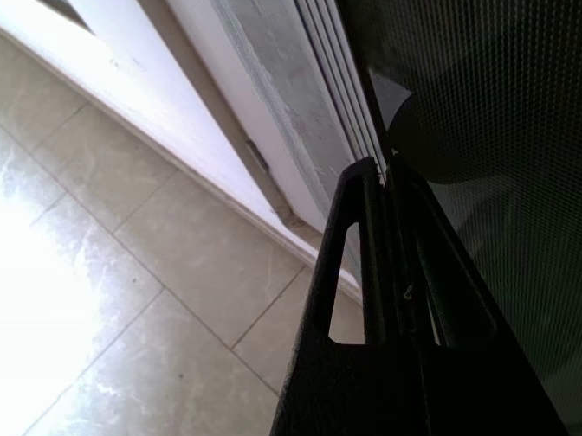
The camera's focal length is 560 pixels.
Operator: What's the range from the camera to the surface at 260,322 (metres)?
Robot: 1.45
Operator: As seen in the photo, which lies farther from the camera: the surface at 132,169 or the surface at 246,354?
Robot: surface at 132,169
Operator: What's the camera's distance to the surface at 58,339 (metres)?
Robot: 1.66
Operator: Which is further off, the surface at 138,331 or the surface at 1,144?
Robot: surface at 1,144
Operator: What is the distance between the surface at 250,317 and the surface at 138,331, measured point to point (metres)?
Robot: 0.33
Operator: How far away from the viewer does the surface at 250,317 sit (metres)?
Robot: 1.47
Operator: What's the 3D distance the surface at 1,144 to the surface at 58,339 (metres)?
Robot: 0.94
